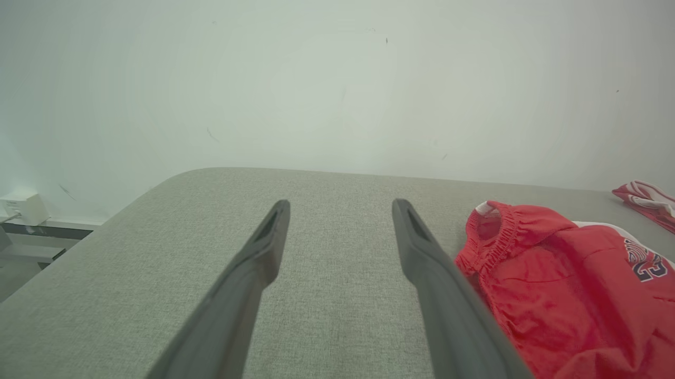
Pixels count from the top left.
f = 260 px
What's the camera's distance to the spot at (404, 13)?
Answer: Roughly 51.5 cm.
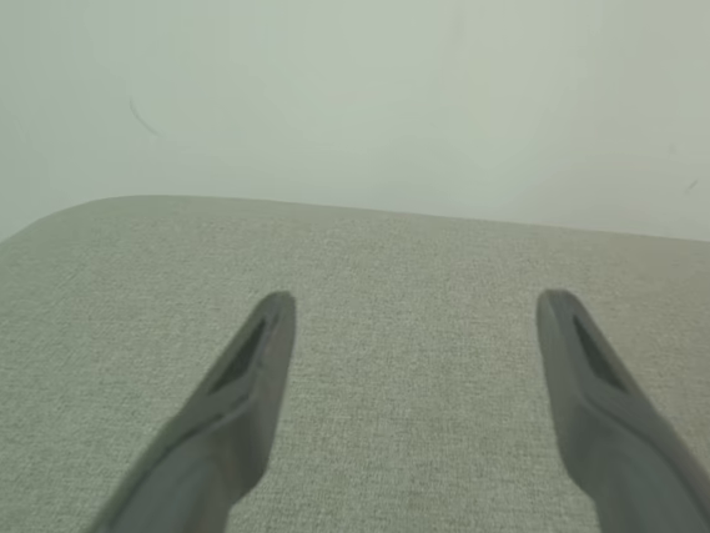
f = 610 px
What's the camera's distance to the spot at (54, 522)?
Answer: Roughly 22.8 cm.
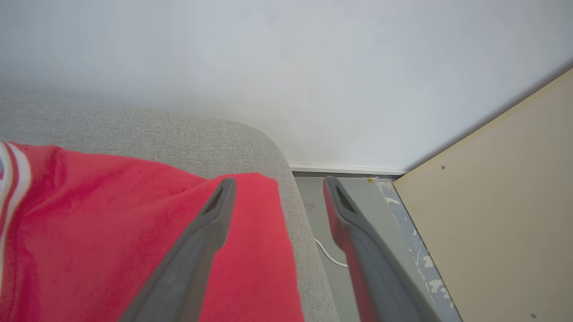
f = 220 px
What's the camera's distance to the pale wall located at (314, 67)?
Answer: Roughly 37.4 cm.
